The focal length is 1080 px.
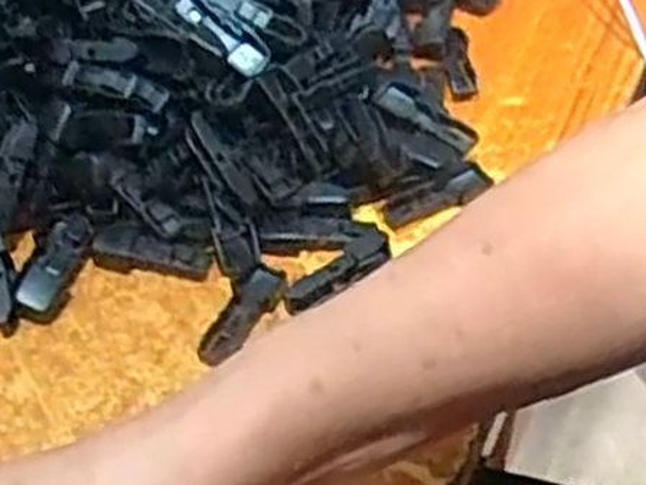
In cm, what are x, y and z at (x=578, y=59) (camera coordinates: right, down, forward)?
(12.7, -9.1, 54.3)

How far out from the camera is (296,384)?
30.7 cm

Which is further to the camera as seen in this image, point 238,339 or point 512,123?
point 512,123

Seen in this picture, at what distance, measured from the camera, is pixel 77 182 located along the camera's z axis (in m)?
0.458

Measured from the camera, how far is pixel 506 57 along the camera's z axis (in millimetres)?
542

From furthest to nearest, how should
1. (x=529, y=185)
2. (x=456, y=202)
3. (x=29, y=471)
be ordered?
(x=456, y=202) → (x=529, y=185) → (x=29, y=471)

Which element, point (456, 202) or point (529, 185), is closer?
point (529, 185)

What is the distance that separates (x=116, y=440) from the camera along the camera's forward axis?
0.306 m

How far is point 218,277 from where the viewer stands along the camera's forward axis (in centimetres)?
45.3

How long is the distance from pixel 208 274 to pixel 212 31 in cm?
11.3

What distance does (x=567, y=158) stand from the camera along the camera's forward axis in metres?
0.342

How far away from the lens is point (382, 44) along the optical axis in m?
0.518

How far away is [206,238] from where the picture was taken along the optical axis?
456mm

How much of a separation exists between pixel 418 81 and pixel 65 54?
168 millimetres

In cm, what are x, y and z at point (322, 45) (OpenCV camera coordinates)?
(0.0, -9.2, 50.1)

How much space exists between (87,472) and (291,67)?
239 mm

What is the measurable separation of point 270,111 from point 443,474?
17.4 cm

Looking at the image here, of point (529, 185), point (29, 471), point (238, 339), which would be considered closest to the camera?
point (29, 471)

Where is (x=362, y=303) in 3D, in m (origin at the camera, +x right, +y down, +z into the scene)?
(0.012, 0.018, 0.322)

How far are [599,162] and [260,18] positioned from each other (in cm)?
20.8

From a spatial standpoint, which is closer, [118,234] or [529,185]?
[529,185]

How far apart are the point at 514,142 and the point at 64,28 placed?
0.212 m

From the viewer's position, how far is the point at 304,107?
1.558 feet
